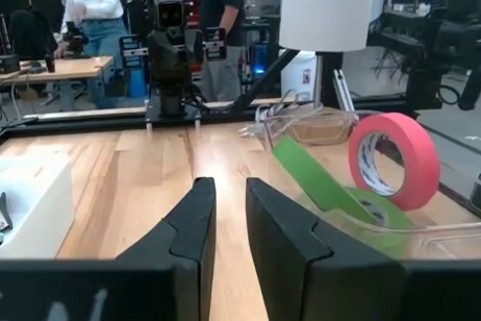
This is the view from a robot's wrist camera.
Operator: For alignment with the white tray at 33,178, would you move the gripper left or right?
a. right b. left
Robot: b
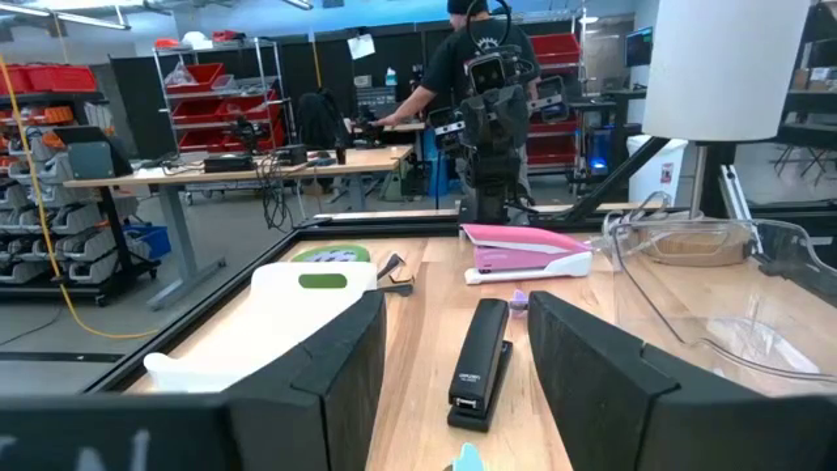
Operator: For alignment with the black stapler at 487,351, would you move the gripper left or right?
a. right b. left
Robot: a
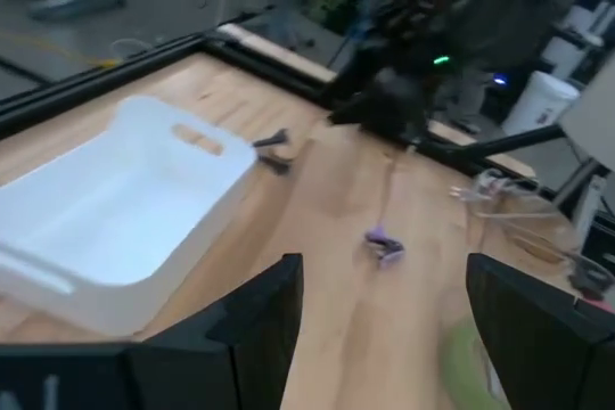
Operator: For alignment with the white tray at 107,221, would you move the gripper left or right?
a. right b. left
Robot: b
